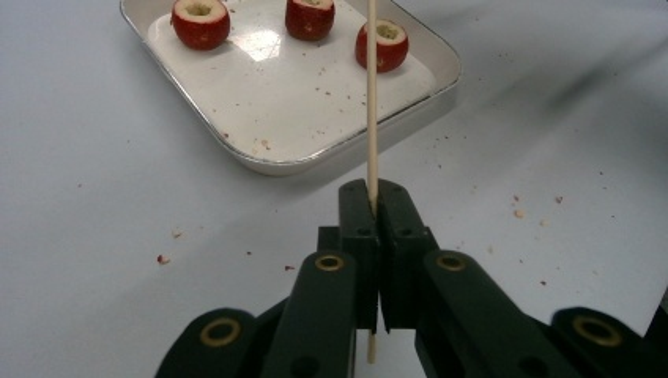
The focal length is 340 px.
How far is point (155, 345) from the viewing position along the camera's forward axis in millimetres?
111

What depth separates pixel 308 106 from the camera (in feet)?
0.587

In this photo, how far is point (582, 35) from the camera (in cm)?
28.4

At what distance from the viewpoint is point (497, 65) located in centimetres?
23.8

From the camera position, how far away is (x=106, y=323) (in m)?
0.112

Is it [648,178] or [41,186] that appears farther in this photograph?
[648,178]

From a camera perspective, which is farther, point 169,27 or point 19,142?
point 169,27

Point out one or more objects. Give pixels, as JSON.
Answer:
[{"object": "skewer", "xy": [371, 103]}]

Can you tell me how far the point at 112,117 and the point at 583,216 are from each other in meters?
0.236

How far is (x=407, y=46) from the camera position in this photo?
19.7cm

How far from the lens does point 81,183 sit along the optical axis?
0.138m

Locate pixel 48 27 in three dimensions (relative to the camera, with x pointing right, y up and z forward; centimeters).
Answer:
(-15.4, 8.7, 18.2)

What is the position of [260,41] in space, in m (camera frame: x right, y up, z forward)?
(-0.043, 0.087, 0.201)

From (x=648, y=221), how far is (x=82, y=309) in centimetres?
26.0

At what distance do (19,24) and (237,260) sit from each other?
18.0 cm

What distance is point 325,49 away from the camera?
0.679ft

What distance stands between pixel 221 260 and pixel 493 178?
0.139 meters

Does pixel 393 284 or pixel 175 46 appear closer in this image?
pixel 393 284
